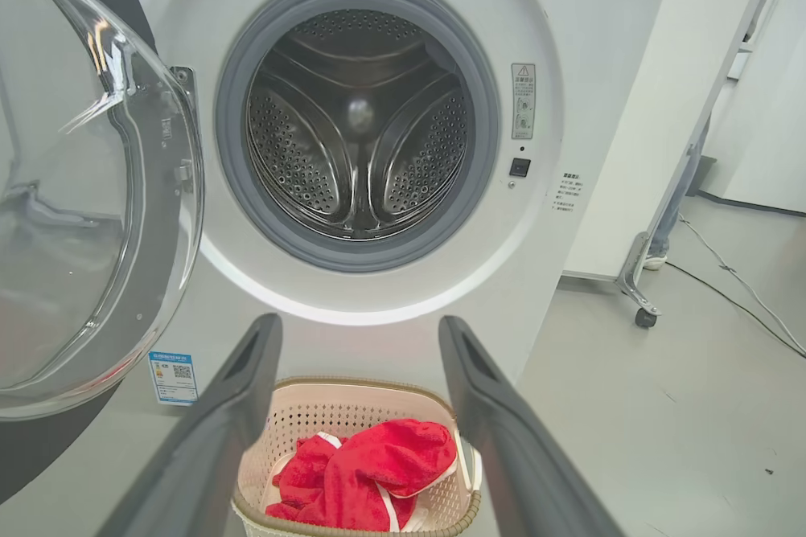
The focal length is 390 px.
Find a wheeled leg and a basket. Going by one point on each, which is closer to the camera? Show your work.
Wheeled leg: at (647, 314), depth ≈ 109.7 cm
Basket: at (336, 407), depth ≈ 58.0 cm
Comparison: 58.0 < 109.7
Closer to the camera: basket
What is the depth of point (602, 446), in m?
0.71
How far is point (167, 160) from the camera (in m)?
0.31
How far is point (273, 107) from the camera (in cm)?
76.1
